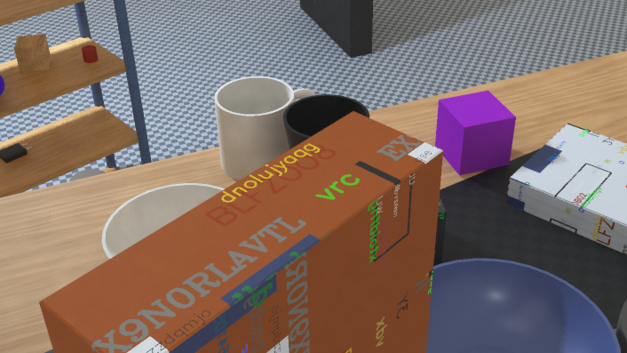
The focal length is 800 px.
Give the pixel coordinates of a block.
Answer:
(474, 132)

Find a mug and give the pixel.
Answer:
(252, 132)

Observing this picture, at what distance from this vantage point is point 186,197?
31.18 inches

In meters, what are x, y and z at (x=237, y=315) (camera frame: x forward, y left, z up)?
(0.292, 0.028, -0.050)

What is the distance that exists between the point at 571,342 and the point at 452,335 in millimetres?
94

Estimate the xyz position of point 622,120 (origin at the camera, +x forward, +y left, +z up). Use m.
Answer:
(0.938, -0.368, 0.067)

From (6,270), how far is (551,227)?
1.705 ft

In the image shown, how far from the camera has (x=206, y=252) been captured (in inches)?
12.22

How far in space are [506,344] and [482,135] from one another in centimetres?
25.6

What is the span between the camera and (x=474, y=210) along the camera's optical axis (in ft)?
2.631

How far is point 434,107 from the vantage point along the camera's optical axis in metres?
0.972

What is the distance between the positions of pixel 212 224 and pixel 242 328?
48 millimetres

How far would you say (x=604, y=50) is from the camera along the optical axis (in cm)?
240.1

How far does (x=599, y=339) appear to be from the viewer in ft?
1.993

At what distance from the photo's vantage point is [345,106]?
2.667 feet

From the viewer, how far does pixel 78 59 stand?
1.639 m
